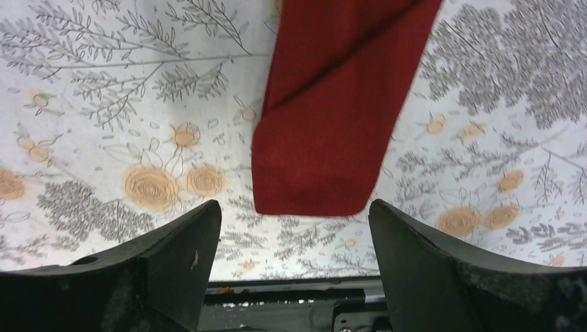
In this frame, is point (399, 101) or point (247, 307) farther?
point (247, 307)

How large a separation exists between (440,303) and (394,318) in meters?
0.044

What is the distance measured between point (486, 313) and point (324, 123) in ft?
0.514

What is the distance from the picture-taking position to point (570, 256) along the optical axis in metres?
0.301

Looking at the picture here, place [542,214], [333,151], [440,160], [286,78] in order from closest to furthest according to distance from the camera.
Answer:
[286,78] < [333,151] < [440,160] < [542,214]

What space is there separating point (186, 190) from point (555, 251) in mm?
356

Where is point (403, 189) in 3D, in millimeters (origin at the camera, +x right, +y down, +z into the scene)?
(88, 17, 245)

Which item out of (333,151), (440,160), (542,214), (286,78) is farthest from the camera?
(542,214)

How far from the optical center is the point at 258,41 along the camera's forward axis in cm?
18.0

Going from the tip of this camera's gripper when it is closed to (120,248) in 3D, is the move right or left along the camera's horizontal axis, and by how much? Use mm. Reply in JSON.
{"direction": "left", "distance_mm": 52}

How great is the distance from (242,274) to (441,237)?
228mm

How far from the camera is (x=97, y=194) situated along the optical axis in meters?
0.228

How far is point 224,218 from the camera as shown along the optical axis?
9.77 inches

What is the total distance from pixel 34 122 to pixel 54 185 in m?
0.050

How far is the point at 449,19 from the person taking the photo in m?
0.180

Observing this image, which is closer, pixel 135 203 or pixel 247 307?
pixel 135 203

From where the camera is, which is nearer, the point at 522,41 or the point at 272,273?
the point at 522,41

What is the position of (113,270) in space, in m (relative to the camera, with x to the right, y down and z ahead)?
(-0.040, 0.022, 0.065)

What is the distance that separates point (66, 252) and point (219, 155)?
16.9cm

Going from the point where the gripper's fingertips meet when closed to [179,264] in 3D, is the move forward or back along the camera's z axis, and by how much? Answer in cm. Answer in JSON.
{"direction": "back", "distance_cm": 5.2}

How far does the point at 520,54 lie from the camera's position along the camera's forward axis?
0.194m

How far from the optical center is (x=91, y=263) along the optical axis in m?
0.074

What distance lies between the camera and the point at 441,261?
75 mm

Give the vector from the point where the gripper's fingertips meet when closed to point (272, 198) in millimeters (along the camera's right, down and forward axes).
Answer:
(-17, 4, 76)

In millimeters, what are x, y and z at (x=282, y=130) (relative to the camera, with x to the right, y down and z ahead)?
(-9, -26, 200)

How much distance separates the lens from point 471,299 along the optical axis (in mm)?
62

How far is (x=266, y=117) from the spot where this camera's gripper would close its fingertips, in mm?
72
